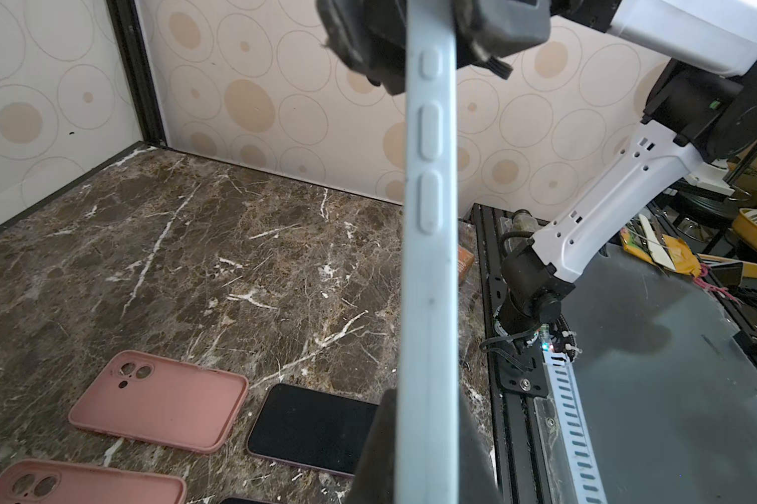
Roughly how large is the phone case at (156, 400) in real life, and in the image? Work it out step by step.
Actual span ≈ 15.5 cm
Endpoints: (90, 385), (235, 418)
Span in pixels = √((235 − 90)² + (418 − 385)²) = 149 px
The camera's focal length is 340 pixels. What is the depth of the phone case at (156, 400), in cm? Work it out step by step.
Distance from the camera = focal length × actual span ÷ span in pixels = 340 × 15.5 ÷ 149 = 35.4 cm
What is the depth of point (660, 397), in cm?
50.0
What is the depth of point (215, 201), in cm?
60.3
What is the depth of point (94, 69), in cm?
59.0
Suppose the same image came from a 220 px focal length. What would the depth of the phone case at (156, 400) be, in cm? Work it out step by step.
Distance from the camera = focal length × actual span ÷ span in pixels = 220 × 15.5 ÷ 149 = 22.9 cm
